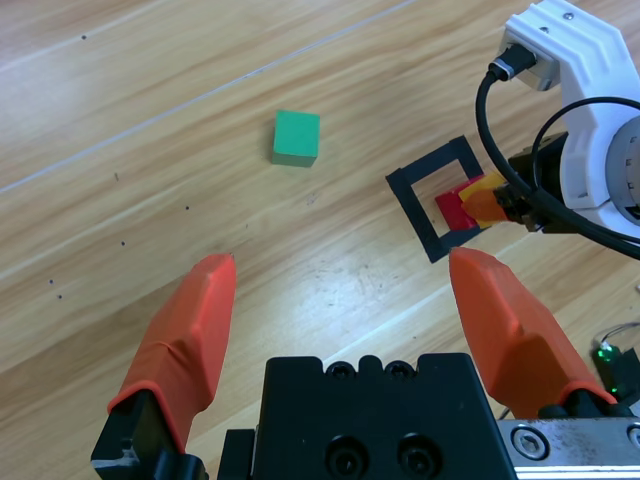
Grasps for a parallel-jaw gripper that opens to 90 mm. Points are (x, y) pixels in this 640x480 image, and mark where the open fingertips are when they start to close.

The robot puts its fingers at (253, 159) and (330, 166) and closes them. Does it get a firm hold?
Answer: Yes

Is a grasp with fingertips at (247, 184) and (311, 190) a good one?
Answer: No

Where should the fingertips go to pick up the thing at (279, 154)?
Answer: [[261, 140], [324, 147]]

